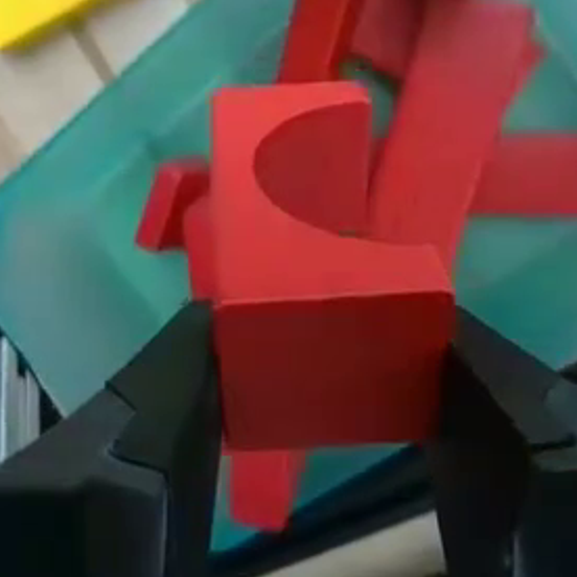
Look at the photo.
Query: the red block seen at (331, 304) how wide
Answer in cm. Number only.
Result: 2.8
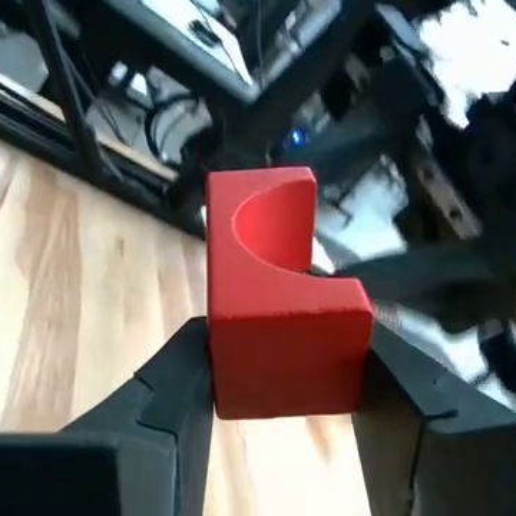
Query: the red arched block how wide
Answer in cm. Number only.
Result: 2.8
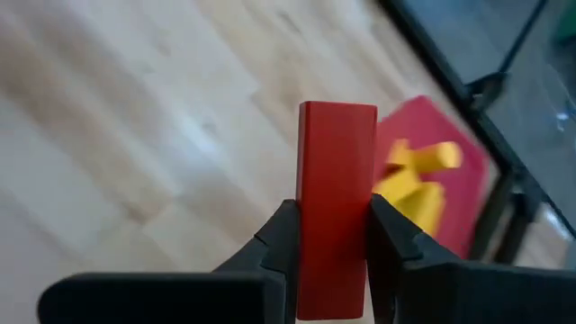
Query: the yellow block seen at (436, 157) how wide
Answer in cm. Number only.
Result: 2.8
